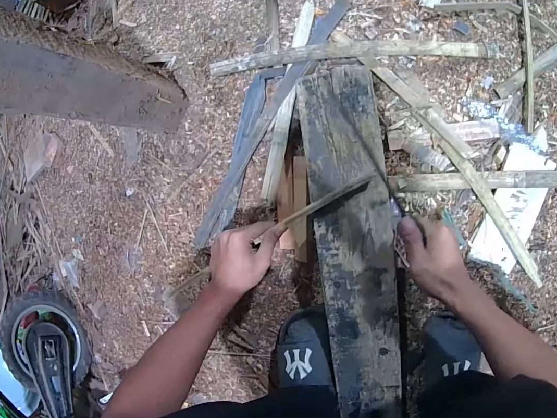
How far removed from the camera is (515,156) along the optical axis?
0.380 meters

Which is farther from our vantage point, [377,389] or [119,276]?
[119,276]

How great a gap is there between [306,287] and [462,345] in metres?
0.297

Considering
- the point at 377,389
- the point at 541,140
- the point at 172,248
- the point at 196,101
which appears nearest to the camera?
the point at 541,140

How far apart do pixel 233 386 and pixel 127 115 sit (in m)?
0.601

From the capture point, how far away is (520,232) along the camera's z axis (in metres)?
0.397

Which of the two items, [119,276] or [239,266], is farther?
[119,276]

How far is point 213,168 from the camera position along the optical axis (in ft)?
1.926

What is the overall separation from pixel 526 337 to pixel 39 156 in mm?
1288

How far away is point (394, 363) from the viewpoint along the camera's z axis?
0.453 m

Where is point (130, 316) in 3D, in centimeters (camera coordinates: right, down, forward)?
(-40.9, 28.0, 76.6)

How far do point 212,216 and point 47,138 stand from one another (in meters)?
0.722

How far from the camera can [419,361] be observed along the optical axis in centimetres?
47.3

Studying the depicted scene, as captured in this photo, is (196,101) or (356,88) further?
(196,101)

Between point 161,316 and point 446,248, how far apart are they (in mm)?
636

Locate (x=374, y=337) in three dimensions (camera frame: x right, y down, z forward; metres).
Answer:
(0.147, 0.202, 0.459)

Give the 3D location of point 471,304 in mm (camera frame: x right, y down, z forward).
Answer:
(233, 116, 327)

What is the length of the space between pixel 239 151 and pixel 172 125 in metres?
0.146

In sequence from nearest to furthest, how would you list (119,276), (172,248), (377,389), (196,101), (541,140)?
(541,140) < (377,389) < (196,101) < (172,248) < (119,276)

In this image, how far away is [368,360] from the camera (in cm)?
46.6

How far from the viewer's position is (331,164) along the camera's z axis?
452 millimetres

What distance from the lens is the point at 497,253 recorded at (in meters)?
0.418

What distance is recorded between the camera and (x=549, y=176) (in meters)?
0.350
